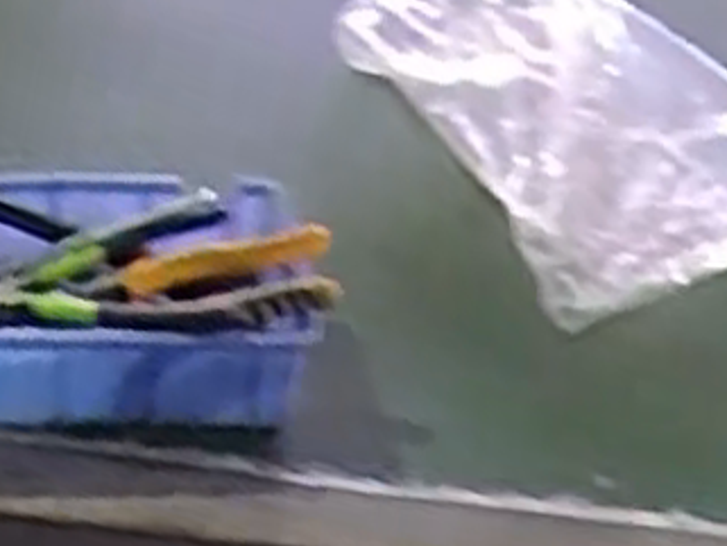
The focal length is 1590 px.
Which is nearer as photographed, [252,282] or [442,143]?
[252,282]

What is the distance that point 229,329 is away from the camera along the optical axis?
2.503 ft

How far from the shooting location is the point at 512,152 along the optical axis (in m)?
1.012

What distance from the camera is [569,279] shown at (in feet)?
2.985

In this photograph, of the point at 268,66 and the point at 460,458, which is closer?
the point at 460,458

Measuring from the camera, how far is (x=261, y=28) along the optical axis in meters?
1.158

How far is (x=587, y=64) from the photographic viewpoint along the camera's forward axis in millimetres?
1076

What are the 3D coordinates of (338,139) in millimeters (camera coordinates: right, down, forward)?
(-17, -93, 1106)

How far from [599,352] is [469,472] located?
141 mm

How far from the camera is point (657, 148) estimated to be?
39.84 inches

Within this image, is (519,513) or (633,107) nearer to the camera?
(519,513)

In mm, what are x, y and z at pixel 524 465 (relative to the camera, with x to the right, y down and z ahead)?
(81, 97, 820)

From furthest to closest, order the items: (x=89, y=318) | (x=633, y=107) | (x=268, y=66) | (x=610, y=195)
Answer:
(x=268, y=66), (x=633, y=107), (x=610, y=195), (x=89, y=318)

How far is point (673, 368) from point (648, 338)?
0.071 feet

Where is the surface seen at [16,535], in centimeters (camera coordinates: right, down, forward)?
(-15.7, 12.0, 72.1)

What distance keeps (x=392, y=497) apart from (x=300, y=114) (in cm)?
42.1

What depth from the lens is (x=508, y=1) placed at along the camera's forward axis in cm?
110.4

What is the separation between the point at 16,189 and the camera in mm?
824

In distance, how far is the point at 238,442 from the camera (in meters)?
0.786

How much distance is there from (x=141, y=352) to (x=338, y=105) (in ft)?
1.313

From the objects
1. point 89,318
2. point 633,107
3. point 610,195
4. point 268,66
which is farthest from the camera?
point 268,66

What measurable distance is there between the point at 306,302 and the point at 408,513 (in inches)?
4.42
